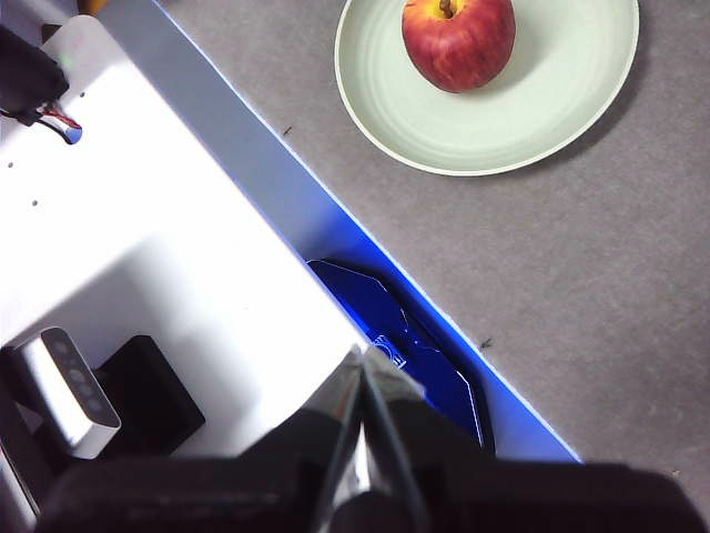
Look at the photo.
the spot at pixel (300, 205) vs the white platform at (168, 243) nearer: the white platform at (168, 243)
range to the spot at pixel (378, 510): 9.0 centimeters
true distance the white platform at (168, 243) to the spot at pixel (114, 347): 9.2 centimeters
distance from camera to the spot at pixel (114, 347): 39.8 centimeters
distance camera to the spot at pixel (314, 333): 35.5 centimeters
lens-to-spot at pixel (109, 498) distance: 5.2 centimeters
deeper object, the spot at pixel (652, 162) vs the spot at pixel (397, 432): the spot at pixel (652, 162)
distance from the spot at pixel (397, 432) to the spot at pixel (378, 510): 1.5 centimeters
